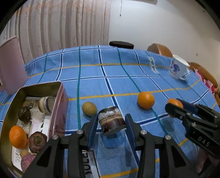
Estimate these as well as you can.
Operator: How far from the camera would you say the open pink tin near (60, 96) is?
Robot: 12.9 cm
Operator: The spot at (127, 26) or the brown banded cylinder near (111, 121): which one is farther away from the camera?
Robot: the spot at (127, 26)
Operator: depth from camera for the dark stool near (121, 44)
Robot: 169.6 cm
